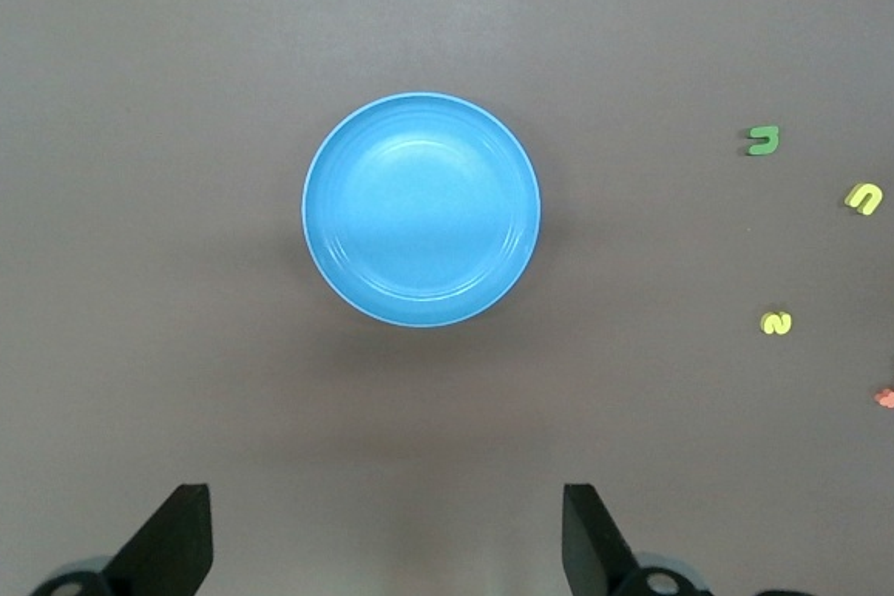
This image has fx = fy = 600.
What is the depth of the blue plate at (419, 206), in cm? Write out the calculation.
Real span ≈ 19.6 cm
Edges: (303, 209), (539, 209)
Apparent span = 539 - 303 = 236 px
Distance = focal length × real span / apparent span = 600 × 19.6 / 236 = 49.8 cm
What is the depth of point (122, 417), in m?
0.57
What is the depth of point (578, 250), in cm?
53.0
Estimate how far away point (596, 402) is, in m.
0.57
